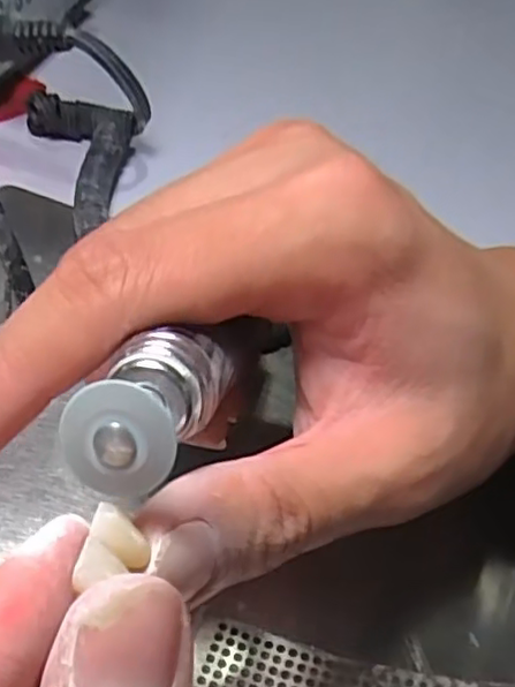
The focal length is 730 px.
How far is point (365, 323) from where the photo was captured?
0.14 m

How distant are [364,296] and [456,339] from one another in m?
0.02

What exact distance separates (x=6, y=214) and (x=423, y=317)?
0.21 metres

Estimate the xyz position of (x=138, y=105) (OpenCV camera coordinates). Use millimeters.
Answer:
(-51, -94, 318)

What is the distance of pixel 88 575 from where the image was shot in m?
0.09

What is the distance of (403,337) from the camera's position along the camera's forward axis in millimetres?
140

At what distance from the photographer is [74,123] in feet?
1.14

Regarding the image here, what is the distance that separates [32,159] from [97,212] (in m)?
0.06

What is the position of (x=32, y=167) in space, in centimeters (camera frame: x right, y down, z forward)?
(-10.2, -7.7, 33.6)

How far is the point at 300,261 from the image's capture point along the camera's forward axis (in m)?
0.13

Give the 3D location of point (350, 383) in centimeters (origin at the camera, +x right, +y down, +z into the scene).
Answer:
(1.6, 0.8, 14.3)

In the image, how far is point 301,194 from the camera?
0.427 feet

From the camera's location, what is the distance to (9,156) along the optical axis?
1.115 ft

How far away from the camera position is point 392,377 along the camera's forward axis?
0.14 m

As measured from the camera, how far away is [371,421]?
0.14 metres

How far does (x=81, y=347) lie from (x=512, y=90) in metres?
0.93
